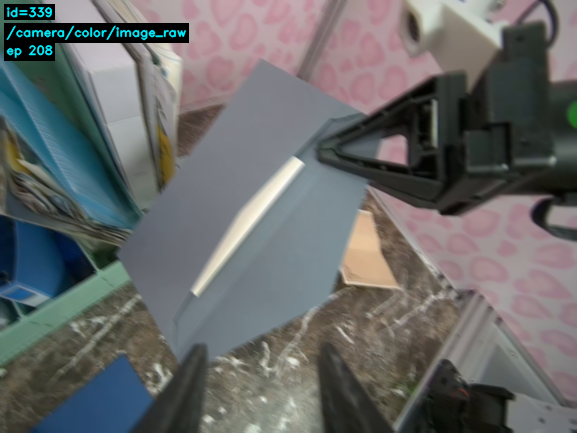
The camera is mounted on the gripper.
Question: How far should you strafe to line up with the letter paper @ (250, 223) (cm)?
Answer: left: 0.9 cm

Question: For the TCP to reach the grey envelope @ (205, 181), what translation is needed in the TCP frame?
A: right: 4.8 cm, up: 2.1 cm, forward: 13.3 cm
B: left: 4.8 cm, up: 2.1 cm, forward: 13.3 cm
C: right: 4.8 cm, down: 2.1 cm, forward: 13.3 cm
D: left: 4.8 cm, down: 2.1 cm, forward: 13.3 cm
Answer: B

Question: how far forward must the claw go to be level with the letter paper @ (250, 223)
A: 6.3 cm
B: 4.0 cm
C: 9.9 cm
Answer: C

